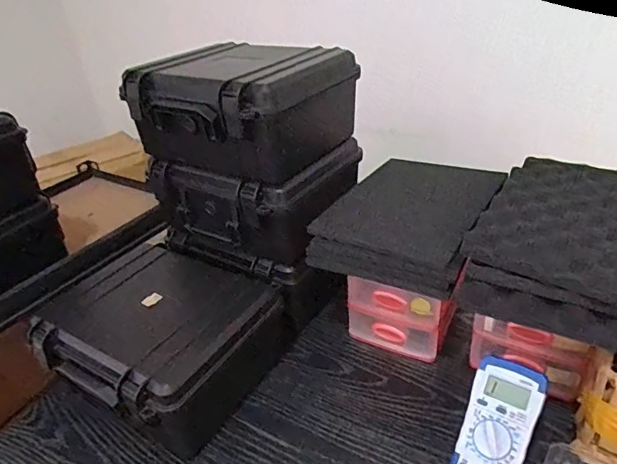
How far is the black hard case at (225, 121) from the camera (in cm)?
65.3
